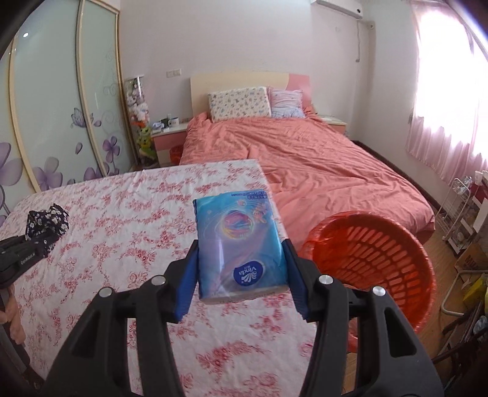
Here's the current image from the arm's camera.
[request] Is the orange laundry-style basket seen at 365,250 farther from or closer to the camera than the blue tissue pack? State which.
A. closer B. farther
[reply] B
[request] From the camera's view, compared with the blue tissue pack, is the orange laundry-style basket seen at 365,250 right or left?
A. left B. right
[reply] B
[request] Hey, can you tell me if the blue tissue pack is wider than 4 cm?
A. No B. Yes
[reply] B
